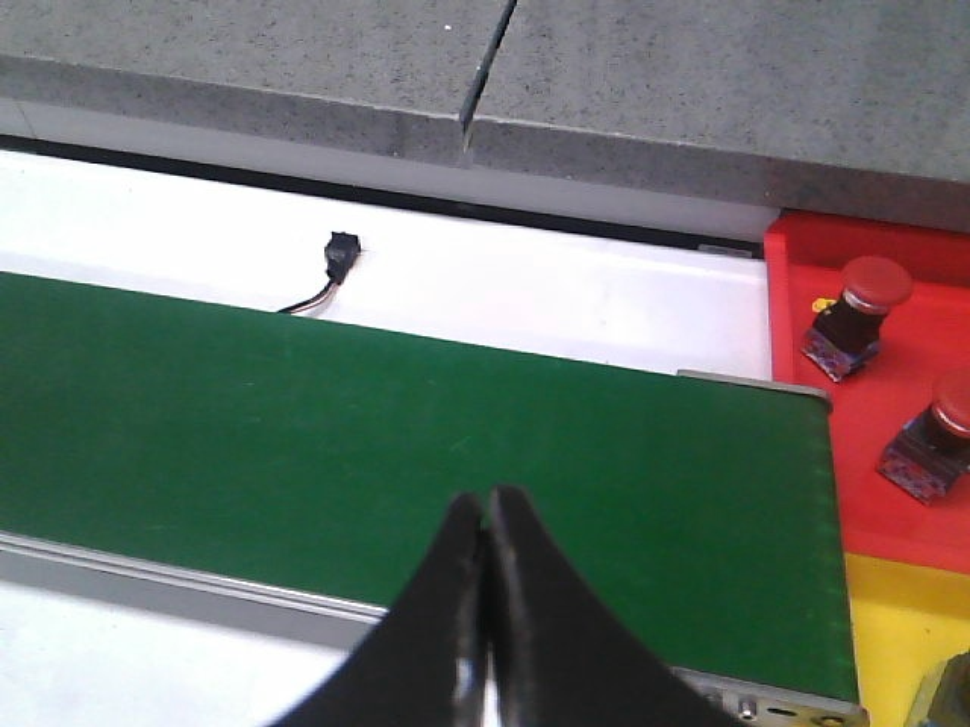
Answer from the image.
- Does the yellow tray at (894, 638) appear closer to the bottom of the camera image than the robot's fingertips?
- Yes.
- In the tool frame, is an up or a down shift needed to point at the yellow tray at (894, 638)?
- Shift down.
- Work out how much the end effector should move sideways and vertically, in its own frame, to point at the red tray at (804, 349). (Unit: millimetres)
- The gripper should go 204 millimetres to the right and 101 millimetres down.
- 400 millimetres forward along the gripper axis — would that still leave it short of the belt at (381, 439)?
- No
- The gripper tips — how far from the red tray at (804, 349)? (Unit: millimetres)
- Around 424 millimetres, I'd say.
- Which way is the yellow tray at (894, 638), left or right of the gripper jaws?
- From what I can see, right.
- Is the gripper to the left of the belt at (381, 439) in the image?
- No
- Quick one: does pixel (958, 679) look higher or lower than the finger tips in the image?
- Pixel (958, 679) is lower in the image.
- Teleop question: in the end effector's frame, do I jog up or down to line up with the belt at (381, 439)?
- For pointing at the belt at (381, 439), the required vertical shift in the gripper's own frame is down.
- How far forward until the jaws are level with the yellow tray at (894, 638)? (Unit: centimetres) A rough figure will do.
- The yellow tray at (894, 638): 21 centimetres.
